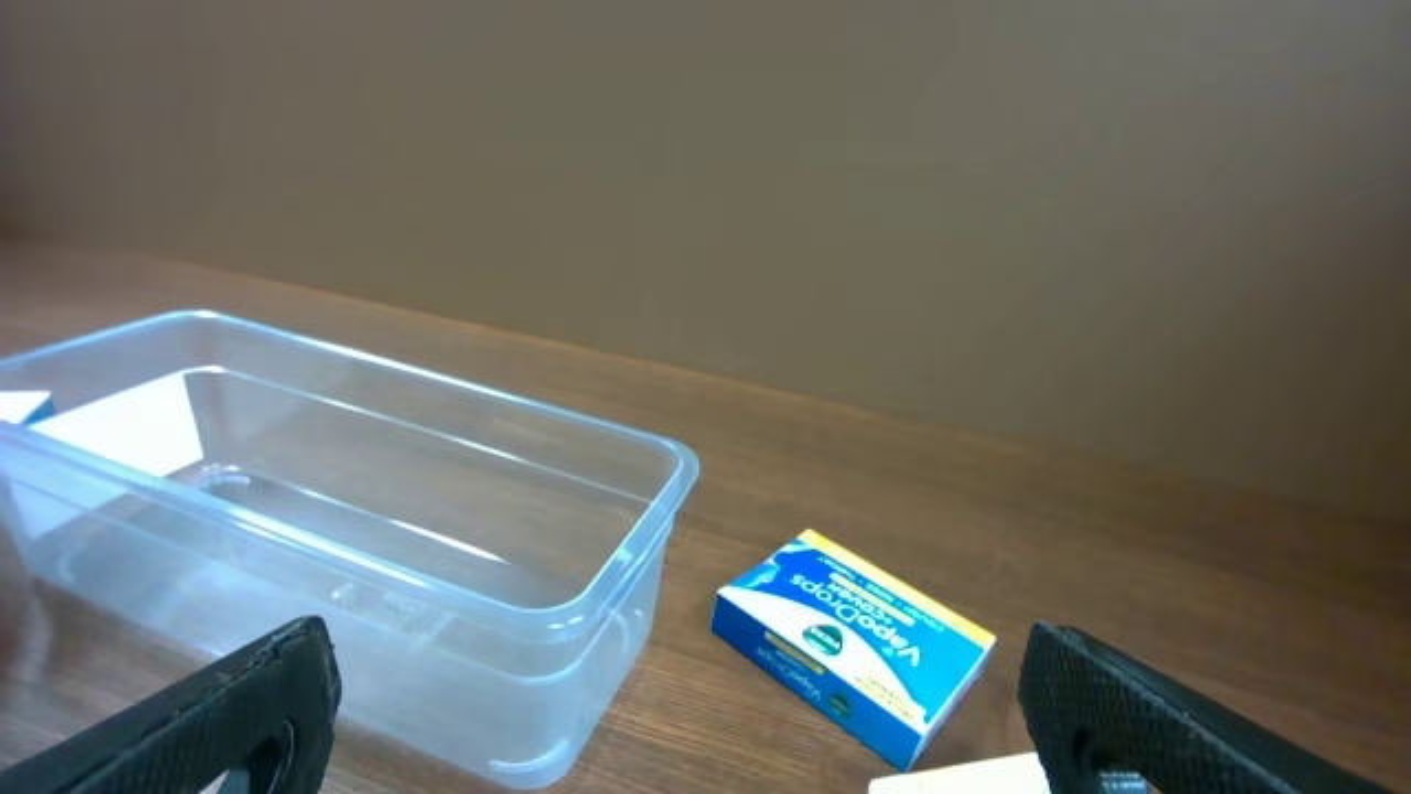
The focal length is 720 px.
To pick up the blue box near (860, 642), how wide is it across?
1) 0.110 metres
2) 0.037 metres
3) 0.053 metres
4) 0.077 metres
1) 0.110 metres
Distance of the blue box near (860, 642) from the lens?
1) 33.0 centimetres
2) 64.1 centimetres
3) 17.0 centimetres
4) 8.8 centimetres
1) 33.0 centimetres
